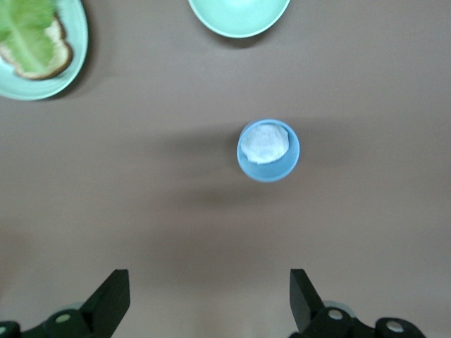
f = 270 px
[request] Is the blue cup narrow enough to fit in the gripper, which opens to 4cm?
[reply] nope
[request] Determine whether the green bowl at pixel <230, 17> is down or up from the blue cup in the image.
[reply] up
